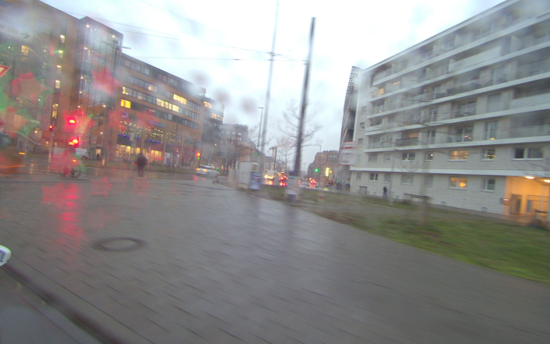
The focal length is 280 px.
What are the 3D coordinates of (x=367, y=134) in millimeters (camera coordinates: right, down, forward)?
(15352, -7318, 47346)

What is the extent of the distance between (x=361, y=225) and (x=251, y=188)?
7221 mm

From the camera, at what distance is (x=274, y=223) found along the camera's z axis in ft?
24.9

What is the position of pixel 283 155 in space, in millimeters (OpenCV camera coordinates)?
(918, -2866, 35059)

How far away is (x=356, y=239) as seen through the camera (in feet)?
21.9

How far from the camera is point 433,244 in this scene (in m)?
7.43

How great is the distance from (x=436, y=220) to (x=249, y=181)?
10859 mm

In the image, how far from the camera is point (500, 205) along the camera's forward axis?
2854 centimetres

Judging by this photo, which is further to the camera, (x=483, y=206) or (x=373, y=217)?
(x=483, y=206)

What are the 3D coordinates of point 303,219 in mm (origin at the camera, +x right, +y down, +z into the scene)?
(849, 1189, 8724)

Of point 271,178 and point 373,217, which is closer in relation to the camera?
point 373,217

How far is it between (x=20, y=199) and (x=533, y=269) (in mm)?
12322

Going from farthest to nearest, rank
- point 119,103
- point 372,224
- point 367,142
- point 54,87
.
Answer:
point 119,103 → point 367,142 → point 54,87 → point 372,224

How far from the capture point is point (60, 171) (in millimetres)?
15592

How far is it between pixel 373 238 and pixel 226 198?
7243mm

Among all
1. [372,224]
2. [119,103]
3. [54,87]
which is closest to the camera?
[372,224]

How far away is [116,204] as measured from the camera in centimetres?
798

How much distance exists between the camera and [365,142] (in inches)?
1923

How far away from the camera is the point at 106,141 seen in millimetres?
29109

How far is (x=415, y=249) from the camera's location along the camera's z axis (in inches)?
245

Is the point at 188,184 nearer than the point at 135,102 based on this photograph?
Yes

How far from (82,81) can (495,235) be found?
17.0 metres

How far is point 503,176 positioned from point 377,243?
98.7ft
